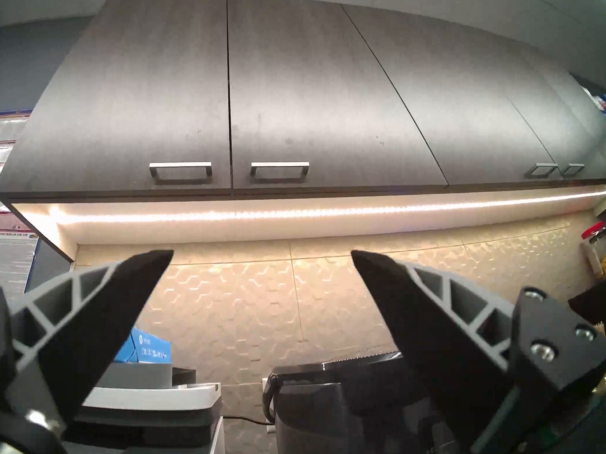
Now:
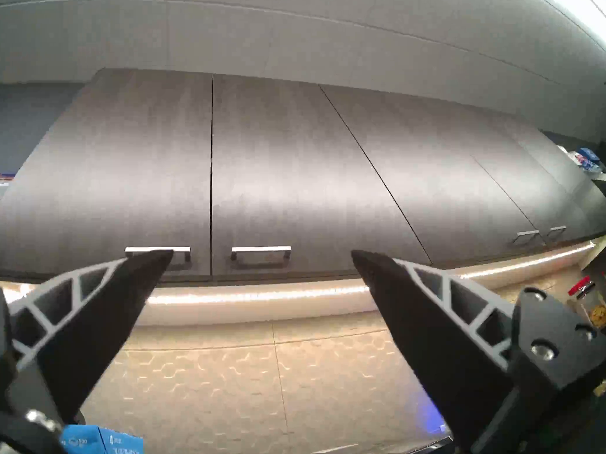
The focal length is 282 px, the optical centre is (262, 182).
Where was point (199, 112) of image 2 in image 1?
[214, 34]
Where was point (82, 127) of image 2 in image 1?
[97, 54]
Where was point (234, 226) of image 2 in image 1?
[252, 143]
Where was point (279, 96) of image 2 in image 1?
[298, 16]
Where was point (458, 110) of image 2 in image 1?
[486, 38]
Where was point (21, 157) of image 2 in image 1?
[38, 94]
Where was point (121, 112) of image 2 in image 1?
[134, 37]
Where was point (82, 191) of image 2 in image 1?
[103, 115]
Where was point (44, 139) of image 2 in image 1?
[57, 73]
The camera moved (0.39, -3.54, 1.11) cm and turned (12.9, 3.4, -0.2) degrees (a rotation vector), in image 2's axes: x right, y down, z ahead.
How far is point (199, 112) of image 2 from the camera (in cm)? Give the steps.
Same point in image 1: (214, 34)
Lens distortion: small
Without the rotation = (214, 34) rotated by (-12.9, -3.4, 0.2) degrees = (202, 106)
Parallax in y = 106 − 112 = -6 px, too small to triangulate
Estimated depth ≈ 89.2 cm
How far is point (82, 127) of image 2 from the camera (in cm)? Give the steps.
Same point in image 1: (97, 54)
Lens distortion: too large to triangulate
Estimated depth ≈ 74.1 cm
